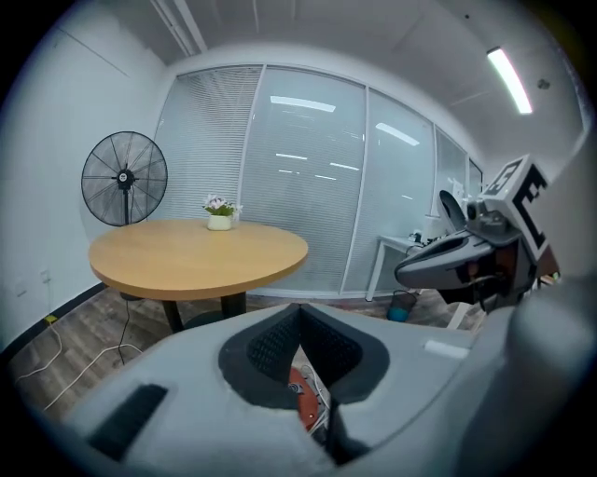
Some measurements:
Prompt: What's the length of the vector from the spot at pixel x=367, y=270 to the spot at pixel x=369, y=206? Answer in m.
Response: Straight line: 0.70 metres.

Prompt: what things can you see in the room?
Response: round table, potted flowers, black fan, white desk, glass partition with blinds

Prompt: How far apart are the round wooden table at x=196, y=251 and the small flower pot at x=219, y=217 in real space, point to point? Answer in m.
Response: Roughly 0.33 metres in a straight line.

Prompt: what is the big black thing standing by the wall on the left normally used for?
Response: it's a fan, used to blow air around and cool the room.

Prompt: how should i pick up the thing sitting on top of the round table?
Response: grip the pot gently by its sides and keep it upright so you don't crush the flowers.

Prompt: Which one is closer to the lens, the small flower pot at x=219, y=217 or the spot at pixel x=369, y=206, in this image?
Response: The small flower pot at x=219, y=217, it seems.

Prompt: Say which is more distant from the camera: the spot at pixel x=364, y=276 or the round wooden table at x=196, y=251.
Response: It would be the spot at pixel x=364, y=276.

